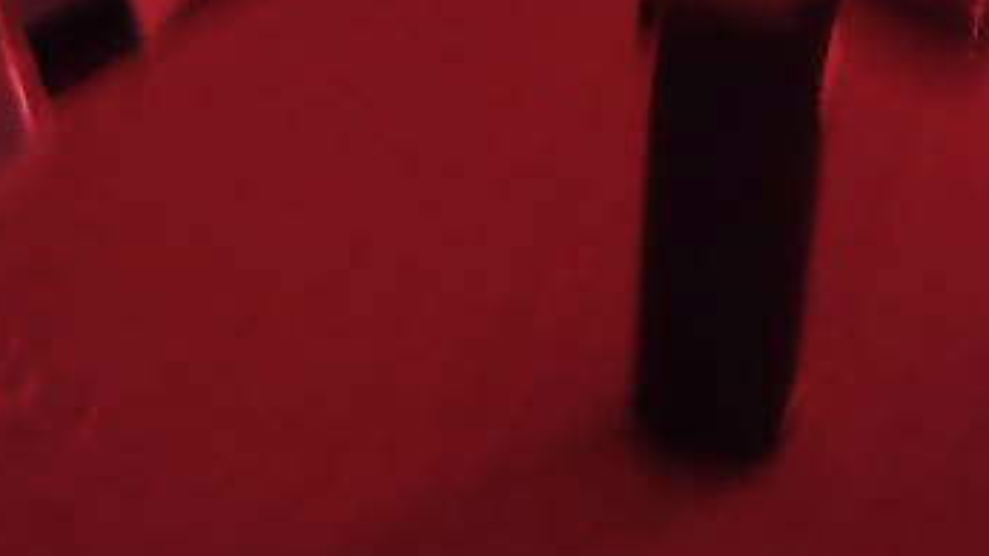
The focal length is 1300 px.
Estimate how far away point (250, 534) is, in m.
0.509
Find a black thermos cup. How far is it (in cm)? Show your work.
Position in the image: (741, 47)
Edges: (647, 200), (816, 204)
Size in pixels = sqrt((816 - 647)^2 + (204 - 200)^2) = 169 px
Actual size: about 6.0 cm
Distance = focal length * actual size / size in pixels = 1300 * 6.0 / 169 = 46.2 cm
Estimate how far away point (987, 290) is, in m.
0.595
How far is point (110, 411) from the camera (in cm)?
59.6
